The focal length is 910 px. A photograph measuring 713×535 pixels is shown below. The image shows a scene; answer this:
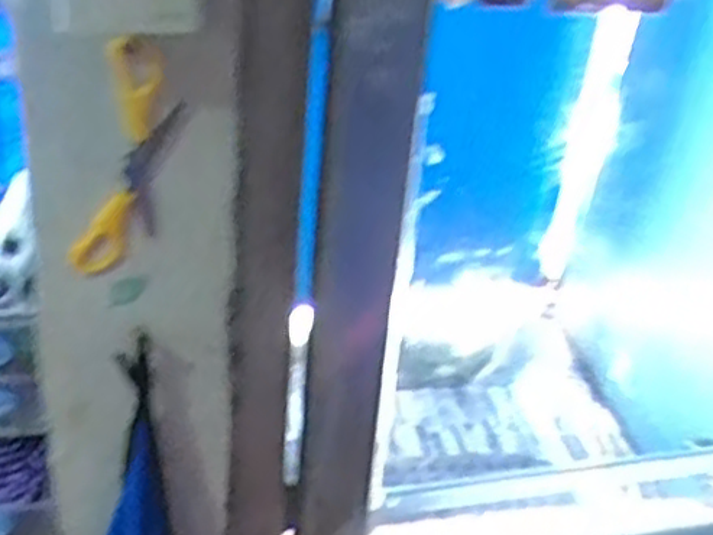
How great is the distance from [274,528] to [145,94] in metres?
0.507

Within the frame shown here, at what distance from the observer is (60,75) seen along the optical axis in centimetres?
50.9

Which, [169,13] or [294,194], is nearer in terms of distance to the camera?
[169,13]

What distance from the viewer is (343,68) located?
0.596 m

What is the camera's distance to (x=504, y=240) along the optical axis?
8.053ft

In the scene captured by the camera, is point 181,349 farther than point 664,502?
No

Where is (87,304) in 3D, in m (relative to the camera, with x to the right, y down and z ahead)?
(-0.180, 0.025, 0.607)

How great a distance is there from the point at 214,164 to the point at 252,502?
0.418 meters

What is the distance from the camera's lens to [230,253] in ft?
2.013

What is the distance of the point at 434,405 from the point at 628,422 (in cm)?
48.9

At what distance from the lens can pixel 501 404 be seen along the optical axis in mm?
2258

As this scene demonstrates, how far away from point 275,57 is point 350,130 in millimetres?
77

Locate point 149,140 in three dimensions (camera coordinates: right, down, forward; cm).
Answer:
(-12.4, -7.6, 54.4)

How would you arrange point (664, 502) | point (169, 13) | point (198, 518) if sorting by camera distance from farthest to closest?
point (664, 502), point (198, 518), point (169, 13)

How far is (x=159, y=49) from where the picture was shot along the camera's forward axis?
512mm

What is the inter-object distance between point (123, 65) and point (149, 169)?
2.71 inches

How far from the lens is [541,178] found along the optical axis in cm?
218.9

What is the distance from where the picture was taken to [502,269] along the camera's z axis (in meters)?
2.707

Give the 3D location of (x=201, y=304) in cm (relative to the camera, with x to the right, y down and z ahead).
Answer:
(-10.7, 2.5, 62.6)

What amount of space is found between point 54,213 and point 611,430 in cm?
193.2

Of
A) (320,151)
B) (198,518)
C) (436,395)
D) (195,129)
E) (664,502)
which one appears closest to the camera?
(195,129)

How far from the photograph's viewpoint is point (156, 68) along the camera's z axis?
1.701ft
